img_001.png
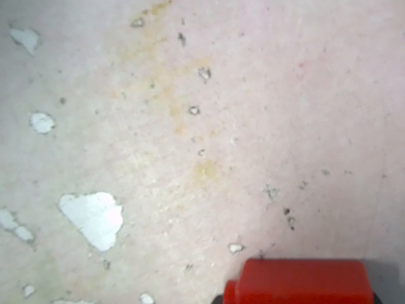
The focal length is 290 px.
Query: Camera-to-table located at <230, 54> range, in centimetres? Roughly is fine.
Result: 9 centimetres
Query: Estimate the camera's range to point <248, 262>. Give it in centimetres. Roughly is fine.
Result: 9 centimetres
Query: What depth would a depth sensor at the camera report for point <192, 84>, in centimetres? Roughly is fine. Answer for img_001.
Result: 9 centimetres
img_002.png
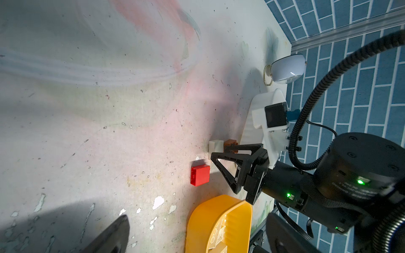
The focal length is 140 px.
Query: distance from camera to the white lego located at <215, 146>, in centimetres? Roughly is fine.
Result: 30 centimetres
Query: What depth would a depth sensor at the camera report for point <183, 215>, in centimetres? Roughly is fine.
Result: 27 centimetres
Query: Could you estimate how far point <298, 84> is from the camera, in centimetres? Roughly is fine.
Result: 67 centimetres
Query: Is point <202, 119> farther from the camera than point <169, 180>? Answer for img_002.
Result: Yes
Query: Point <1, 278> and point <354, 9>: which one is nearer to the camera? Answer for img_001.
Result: Point <354, 9>
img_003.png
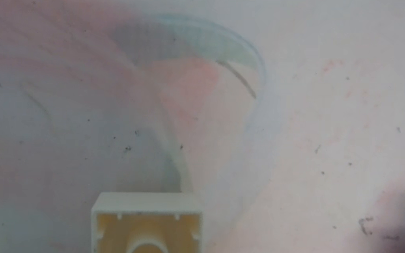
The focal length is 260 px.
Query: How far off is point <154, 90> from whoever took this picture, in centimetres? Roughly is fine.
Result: 9 centimetres
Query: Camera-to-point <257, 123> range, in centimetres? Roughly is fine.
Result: 10 centimetres
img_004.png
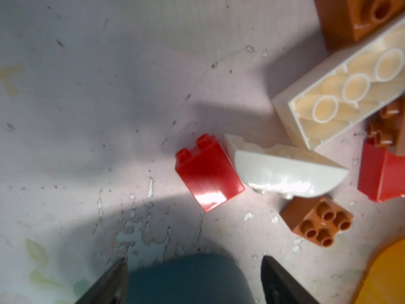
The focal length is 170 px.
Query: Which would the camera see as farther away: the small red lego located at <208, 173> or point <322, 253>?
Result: Point <322, 253>
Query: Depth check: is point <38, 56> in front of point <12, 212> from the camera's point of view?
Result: Yes
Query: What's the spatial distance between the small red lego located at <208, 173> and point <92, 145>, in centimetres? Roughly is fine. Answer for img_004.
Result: 8 centimetres
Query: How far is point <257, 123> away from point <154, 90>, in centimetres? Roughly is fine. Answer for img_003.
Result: 4 centimetres
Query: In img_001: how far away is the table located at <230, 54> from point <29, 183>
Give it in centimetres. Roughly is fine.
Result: 8 centimetres
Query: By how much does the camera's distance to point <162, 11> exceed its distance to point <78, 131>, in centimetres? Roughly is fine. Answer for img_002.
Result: 5 centimetres
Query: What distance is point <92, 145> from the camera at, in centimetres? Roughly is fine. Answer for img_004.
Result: 11 centimetres
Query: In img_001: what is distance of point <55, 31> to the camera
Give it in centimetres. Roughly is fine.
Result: 10 centimetres
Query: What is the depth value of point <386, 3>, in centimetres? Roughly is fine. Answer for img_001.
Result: 7 centimetres
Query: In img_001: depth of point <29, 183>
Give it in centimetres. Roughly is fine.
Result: 11 centimetres
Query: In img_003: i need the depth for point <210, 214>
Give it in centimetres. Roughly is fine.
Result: 10 centimetres
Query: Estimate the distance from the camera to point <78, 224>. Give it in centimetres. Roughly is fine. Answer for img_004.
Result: 13 centimetres
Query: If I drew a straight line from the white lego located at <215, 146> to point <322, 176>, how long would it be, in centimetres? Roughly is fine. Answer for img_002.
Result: 17 centimetres
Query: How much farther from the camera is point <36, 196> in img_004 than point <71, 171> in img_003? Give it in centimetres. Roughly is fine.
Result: 3 centimetres
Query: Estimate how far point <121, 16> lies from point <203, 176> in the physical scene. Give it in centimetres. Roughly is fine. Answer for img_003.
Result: 6 centimetres
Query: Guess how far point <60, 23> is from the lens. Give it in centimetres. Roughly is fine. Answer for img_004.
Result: 9 centimetres
